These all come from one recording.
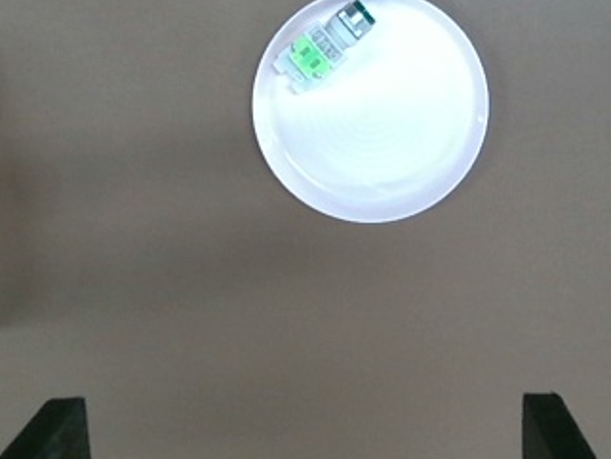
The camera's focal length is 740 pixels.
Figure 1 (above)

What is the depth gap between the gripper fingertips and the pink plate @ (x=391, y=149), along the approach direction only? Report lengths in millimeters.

434 mm

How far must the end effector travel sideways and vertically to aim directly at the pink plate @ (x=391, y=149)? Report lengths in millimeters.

Right by 44 mm and up by 4 mm

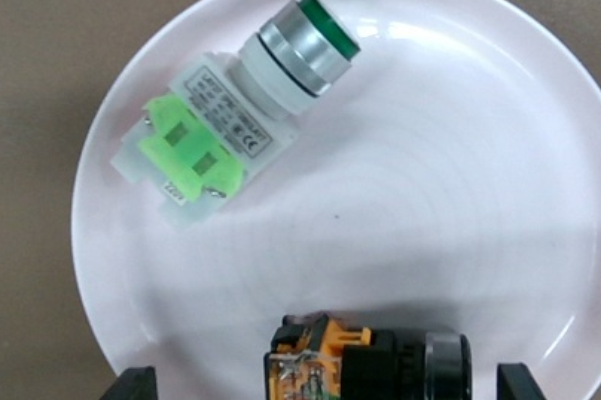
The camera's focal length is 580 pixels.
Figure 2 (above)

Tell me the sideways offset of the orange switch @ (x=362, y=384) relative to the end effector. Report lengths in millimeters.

Right by 10 mm

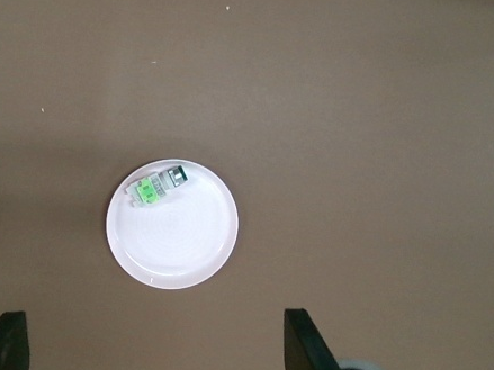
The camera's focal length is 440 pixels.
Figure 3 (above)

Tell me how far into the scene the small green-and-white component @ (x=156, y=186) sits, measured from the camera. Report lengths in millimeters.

591 mm

